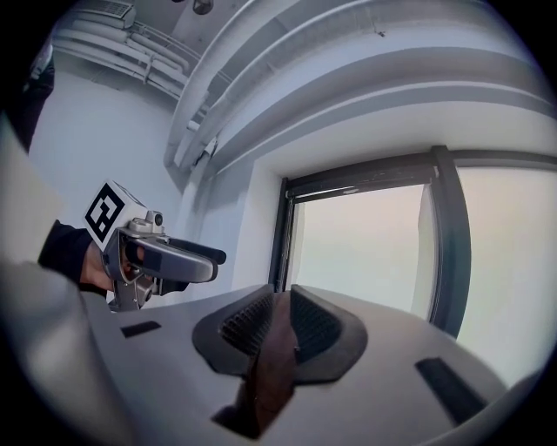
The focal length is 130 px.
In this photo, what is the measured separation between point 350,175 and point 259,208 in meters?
0.542

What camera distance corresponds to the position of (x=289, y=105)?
57.3 centimetres

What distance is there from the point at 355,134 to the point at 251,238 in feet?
2.348

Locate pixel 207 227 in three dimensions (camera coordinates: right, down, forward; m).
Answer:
(-0.611, 0.052, 1.039)

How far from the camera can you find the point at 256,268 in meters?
0.734

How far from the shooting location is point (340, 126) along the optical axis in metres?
0.435

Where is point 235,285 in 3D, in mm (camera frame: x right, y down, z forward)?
(-227, 330, 625)

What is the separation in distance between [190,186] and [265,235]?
32.30 inches

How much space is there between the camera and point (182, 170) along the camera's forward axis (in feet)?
4.005

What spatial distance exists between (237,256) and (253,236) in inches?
5.76

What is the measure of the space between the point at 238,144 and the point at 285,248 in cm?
84.4

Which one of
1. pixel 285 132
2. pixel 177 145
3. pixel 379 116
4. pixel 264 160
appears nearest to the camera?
pixel 379 116

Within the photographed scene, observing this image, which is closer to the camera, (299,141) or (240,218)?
(299,141)

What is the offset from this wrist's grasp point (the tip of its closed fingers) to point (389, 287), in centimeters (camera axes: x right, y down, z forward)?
(51.6, 24.9, 35.8)

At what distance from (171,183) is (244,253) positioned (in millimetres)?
1268

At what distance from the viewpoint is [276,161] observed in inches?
29.11

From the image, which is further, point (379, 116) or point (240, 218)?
point (240, 218)

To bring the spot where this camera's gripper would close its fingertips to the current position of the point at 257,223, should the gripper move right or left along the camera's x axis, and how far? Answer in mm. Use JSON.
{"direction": "left", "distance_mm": 121}

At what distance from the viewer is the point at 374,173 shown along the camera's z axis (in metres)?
0.539

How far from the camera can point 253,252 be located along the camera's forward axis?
0.726m

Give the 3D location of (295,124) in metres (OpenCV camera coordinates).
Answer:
(0.088, -0.534, 0.620)

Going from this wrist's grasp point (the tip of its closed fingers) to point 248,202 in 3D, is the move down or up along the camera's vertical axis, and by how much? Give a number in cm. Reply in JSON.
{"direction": "up", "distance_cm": 15.9}

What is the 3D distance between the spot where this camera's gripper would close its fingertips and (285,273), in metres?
0.746

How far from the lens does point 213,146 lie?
1088 mm

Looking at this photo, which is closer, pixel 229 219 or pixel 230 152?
pixel 229 219

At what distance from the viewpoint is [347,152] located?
0.568 m

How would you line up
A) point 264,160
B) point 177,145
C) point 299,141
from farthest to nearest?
point 177,145, point 264,160, point 299,141
